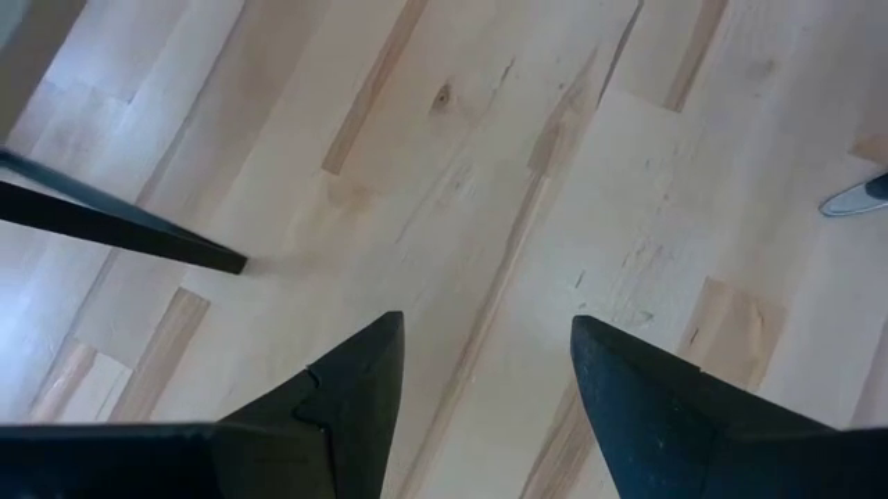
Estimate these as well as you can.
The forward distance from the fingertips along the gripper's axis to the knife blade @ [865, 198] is 13.3cm.
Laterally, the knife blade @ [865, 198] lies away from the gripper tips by 20.7cm right.
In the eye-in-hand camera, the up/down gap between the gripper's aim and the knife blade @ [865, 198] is 0.3cm up.
